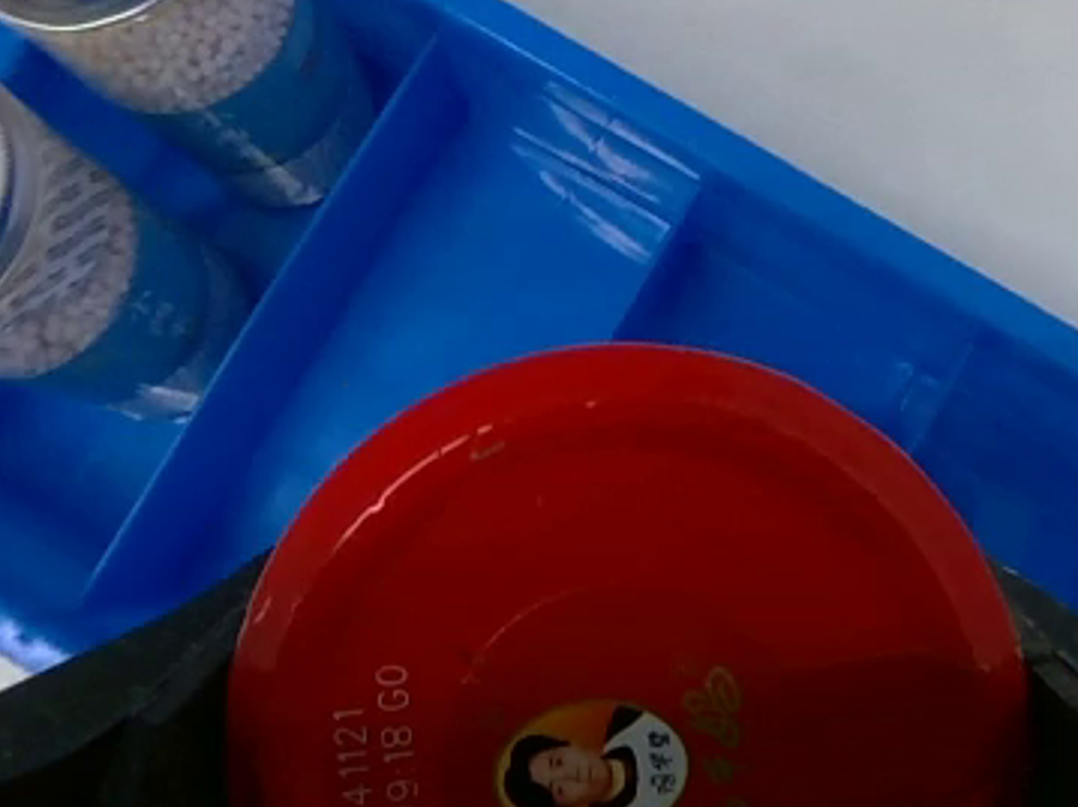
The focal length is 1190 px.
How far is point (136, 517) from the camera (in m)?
0.305
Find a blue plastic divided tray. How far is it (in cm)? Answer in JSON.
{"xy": [532, 199], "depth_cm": 36.8}
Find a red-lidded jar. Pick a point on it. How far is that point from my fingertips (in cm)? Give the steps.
Where the fingertips would meet: pixel (626, 548), depth ≈ 14.9 cm
Red-lidded jar: pixel (626, 688), depth ≈ 9.2 cm
Forward = object depth - fingertip depth = 9.2 - 14.9 = -5.7 cm
Right of the fingertips ≈ 0.0 cm
Down from the fingertips ≈ 0.3 cm
Total distance = √(forward² + right² + down²) = √((-5.7)² + 0.0² + 0.3²) = 5.7 cm
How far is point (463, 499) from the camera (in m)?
0.092
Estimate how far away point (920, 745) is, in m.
0.093
